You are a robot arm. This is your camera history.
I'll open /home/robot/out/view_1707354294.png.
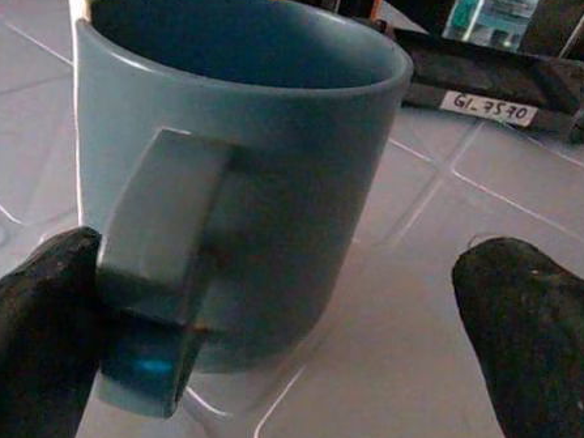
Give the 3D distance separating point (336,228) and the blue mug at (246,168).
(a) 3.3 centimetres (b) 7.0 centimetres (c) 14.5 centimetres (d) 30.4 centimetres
a
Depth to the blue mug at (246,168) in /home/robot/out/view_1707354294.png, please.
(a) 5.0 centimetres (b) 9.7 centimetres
b
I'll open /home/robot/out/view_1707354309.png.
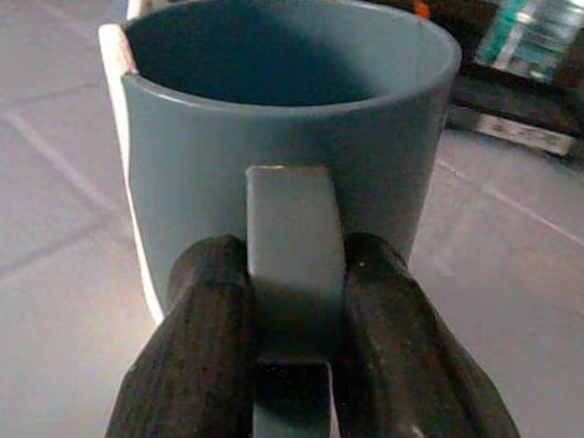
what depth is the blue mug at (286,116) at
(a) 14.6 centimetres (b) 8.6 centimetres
b
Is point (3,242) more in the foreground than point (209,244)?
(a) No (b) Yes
a
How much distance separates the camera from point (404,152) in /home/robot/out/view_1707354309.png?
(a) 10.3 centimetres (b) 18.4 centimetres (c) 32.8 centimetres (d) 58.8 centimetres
a
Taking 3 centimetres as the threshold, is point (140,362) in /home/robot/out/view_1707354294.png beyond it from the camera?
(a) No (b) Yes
b
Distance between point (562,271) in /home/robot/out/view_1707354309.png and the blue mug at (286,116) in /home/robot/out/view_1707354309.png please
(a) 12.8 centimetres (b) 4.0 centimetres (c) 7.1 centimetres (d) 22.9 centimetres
d
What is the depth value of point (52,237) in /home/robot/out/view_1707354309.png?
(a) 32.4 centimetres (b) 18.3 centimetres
b
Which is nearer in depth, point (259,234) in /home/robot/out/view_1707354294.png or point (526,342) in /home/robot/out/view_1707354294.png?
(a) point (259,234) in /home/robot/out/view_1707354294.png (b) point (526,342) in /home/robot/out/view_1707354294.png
b
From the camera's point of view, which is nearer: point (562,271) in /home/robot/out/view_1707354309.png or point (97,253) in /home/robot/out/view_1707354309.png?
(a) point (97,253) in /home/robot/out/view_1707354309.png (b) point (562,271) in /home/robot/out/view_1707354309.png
a
